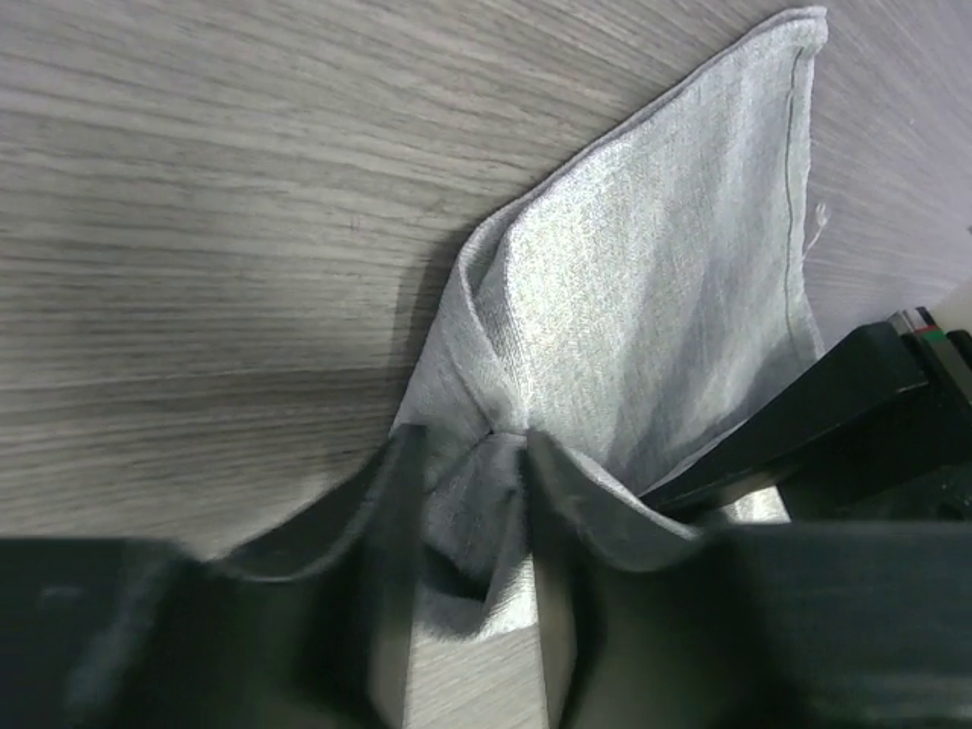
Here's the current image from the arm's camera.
Operator: how much further does the gripper need to advance to be level with the grey napkin at (669, 306)
(Unit: inches)
Robot: 3.0 inches
Operator: I need to line up with the grey napkin at (669, 306). How far sideways? (Unit: inches)
Robot: 2.8 inches right
